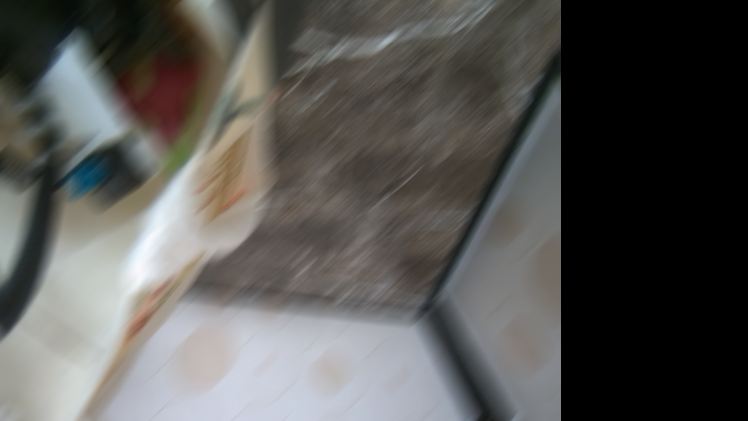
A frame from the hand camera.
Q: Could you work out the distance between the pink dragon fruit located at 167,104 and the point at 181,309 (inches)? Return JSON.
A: {"answer_in": 15.9}
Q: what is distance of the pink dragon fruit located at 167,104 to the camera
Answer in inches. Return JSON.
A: {"answer_in": 8.8}
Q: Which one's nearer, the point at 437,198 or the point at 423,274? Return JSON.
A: {"answer": "point at 437,198"}
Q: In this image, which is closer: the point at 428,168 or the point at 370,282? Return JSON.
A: {"answer": "point at 428,168"}
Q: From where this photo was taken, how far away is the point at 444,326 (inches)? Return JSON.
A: {"answer_in": 18.1}
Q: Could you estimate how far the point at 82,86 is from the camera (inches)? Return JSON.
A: {"answer_in": 5.4}
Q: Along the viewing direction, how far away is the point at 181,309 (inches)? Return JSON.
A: {"answer_in": 19.1}
